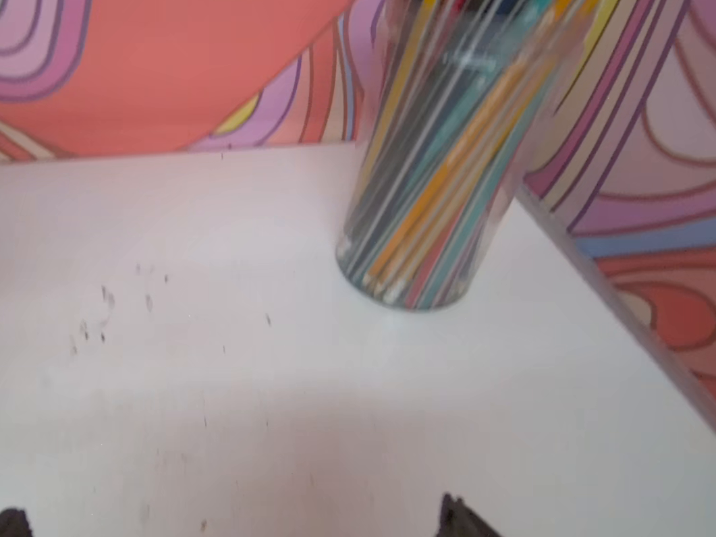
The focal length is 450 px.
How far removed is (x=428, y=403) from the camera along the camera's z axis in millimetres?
249

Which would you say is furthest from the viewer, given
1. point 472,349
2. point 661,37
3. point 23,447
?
point 661,37

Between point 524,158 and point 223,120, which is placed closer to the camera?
point 524,158

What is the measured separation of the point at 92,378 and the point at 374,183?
0.182 metres

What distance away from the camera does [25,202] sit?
293 mm

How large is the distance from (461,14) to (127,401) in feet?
0.716

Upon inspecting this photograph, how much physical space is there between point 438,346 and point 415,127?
0.115 m

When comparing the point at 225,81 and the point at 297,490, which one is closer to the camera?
the point at 297,490

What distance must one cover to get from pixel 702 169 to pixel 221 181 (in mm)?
309

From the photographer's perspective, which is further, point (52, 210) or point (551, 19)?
point (52, 210)

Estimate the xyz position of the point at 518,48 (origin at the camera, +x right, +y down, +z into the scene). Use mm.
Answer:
(58, -79, 200)

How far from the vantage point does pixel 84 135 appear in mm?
364

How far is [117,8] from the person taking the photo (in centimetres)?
31.8

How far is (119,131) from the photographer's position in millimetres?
373

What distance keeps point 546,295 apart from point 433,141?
0.139 metres

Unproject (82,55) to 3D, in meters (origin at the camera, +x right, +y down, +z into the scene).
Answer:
(-0.223, -0.165, 0.327)

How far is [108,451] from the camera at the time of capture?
190 mm

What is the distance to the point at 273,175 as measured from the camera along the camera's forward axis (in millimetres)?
365

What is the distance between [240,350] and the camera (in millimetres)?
245

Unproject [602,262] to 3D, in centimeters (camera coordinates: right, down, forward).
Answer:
(18.0, -0.4, 42.3)

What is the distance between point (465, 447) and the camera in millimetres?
237

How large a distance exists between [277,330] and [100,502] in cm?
12.3

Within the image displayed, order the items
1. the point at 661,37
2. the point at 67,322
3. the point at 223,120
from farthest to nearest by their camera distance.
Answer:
the point at 223,120
the point at 661,37
the point at 67,322
